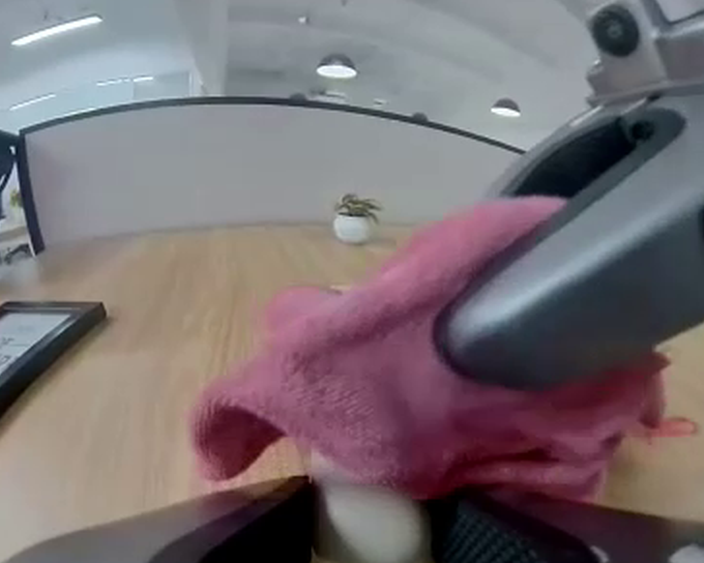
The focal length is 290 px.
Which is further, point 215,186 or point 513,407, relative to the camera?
point 215,186

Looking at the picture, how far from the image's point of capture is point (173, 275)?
31.3 centimetres

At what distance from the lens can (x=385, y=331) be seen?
0.074m

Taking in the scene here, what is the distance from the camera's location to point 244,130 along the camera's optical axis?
1.771 ft

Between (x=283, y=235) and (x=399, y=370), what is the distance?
46.7cm

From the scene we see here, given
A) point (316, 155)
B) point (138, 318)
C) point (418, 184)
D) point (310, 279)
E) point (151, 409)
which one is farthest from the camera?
point (418, 184)

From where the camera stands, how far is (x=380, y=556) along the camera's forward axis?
0.167 feet

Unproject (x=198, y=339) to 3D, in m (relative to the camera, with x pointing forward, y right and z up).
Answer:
(0.198, -0.113, -0.039)

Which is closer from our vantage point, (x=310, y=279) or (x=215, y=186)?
(x=310, y=279)

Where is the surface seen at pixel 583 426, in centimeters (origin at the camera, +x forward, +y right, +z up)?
(6.5, 7.0, -4.1)

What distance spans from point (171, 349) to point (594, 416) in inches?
9.20

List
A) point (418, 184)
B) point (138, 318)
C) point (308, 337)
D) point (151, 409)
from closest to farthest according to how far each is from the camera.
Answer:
point (308, 337) < point (151, 409) < point (138, 318) < point (418, 184)

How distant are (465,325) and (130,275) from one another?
38.3 centimetres

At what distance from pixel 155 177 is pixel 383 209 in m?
0.486

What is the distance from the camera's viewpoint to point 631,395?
56 millimetres

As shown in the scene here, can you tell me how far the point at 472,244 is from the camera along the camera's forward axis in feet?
0.227

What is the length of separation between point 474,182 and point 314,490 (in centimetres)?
82.4

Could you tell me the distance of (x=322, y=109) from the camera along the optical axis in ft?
1.874

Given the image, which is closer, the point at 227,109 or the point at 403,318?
the point at 403,318

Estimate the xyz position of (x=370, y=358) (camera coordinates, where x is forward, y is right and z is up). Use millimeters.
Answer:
(75, 5, -20)

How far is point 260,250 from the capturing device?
414 millimetres

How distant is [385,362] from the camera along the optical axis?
0.245 ft

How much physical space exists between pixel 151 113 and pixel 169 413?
0.583m
